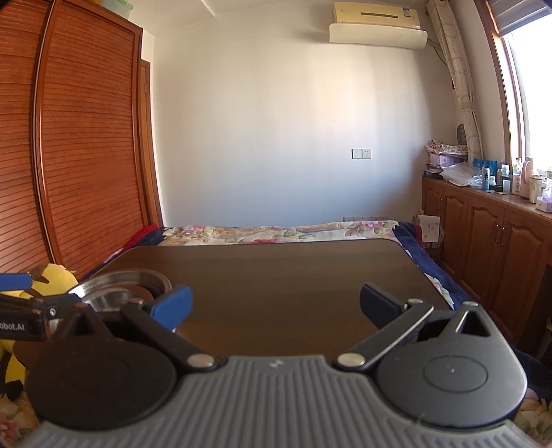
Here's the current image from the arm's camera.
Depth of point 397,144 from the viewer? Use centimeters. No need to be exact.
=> 191 centimeters
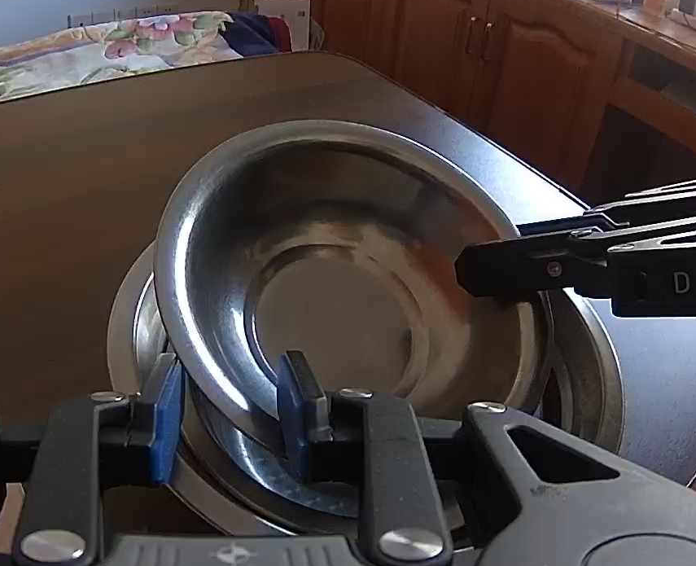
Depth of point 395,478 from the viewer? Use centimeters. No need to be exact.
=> 8 centimeters
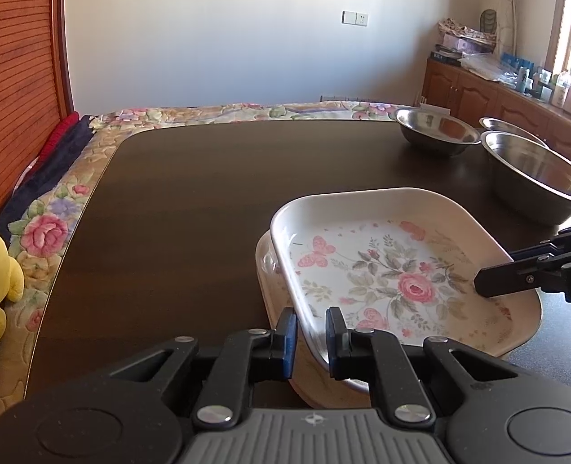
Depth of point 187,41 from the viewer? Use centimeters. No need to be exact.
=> 168 centimeters
